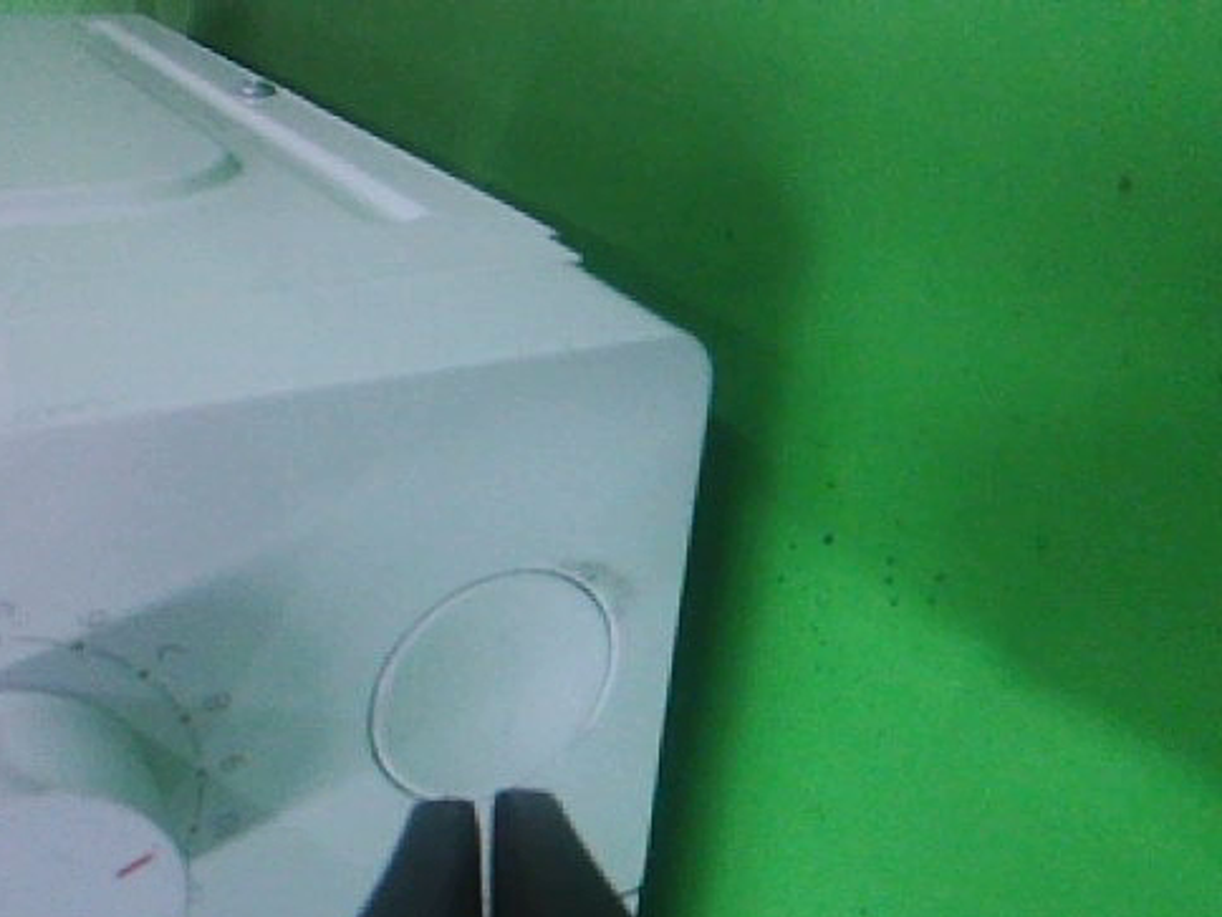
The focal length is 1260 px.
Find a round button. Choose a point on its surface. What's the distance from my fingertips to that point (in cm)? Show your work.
Where the fingertips would meet: at (459, 888), depth ≈ 12.0 cm
Round button: at (493, 678), depth ≈ 15.5 cm
Ahead = object depth - fingertip depth = 15.5 - 12.0 = 3.5 cm
Right of the fingertips ≈ 0.4 cm
Down from the fingertips ≈ -1.7 cm
Distance = sqrt(ahead^2 + right^2 + down^2) = sqrt(3.5^2 + 0.4^2 + (-1.7)^2) = 3.9 cm
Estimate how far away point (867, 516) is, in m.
0.154
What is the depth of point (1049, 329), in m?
0.128
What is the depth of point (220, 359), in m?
0.140
